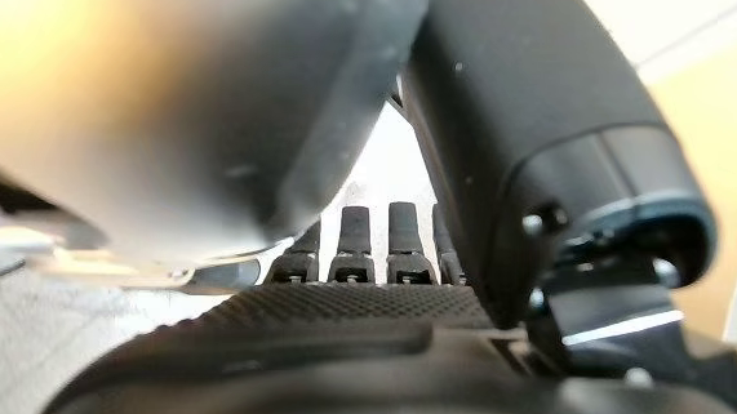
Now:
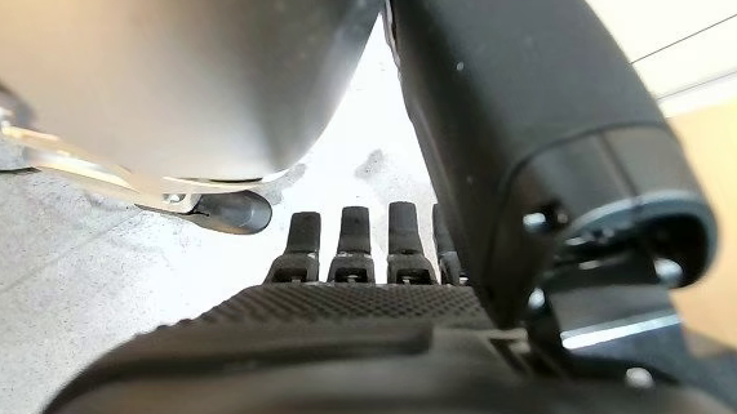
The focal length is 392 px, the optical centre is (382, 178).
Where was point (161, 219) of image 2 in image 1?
[148, 296]
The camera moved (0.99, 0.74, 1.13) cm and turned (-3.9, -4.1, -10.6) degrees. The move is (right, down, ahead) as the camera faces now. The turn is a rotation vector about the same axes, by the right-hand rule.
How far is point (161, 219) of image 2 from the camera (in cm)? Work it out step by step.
In image 1: (148, 296)
Lens distortion: small
Without the rotation = (148, 296) rotated by (3.9, 4.1, 10.6) degrees = (173, 224)
Parallax in x = 173 - 161 = 12 px
Pixels from centre = 173 - 382 = -209 px
Depth = (focal length * move right - pixels from centre * move ahead) / parallax = (392 * 0.99 - (-209) * 1.13) / 12 = (388.08 - (-236.17)) / 12 = 624.25 / 12 = 52.0 cm
